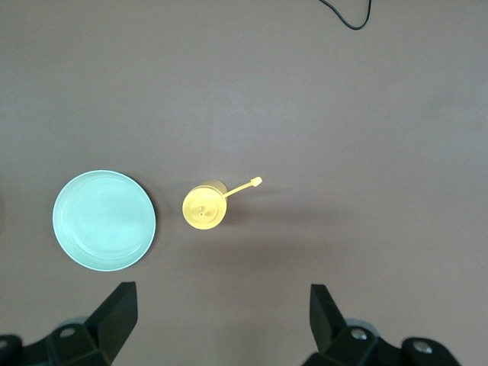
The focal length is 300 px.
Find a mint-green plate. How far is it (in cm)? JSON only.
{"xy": [104, 216], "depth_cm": 58.4}
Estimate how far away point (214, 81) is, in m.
0.567
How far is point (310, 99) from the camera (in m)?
0.572
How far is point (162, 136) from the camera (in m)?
0.576
